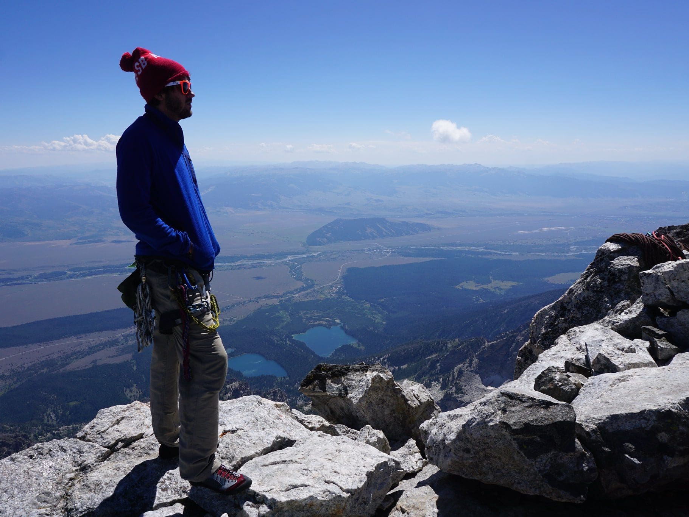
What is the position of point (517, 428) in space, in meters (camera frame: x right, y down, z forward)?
(1.79, 1.76, 4.24)

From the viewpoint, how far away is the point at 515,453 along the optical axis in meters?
4.23

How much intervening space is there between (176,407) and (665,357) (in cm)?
674

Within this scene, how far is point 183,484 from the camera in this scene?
4.51m

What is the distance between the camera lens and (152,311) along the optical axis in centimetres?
432

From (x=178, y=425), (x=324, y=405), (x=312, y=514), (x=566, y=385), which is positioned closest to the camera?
(x=312, y=514)

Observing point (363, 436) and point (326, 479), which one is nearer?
point (326, 479)

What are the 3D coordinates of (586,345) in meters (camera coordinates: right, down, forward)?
(3.92, 1.41, 6.69)

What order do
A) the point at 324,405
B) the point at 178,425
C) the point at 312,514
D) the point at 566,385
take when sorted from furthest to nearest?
the point at 324,405
the point at 566,385
the point at 178,425
the point at 312,514

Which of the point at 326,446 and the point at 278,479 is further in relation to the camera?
the point at 326,446

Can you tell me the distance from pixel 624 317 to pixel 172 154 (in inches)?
304

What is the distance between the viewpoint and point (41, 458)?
478 cm

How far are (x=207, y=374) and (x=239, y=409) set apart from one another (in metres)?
2.39

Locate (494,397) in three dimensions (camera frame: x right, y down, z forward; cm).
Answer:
(169, 158, 464)

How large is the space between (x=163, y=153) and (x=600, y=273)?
8.87 meters

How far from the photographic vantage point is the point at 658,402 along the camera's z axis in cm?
429

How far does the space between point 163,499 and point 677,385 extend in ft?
19.0

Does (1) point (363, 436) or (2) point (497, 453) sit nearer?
(2) point (497, 453)

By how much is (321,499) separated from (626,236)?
8.44 metres

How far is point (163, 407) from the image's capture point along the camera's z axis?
183 inches

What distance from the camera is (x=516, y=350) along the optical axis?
79.9 meters

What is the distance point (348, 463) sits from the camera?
15.3 ft

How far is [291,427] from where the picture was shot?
6.19 metres
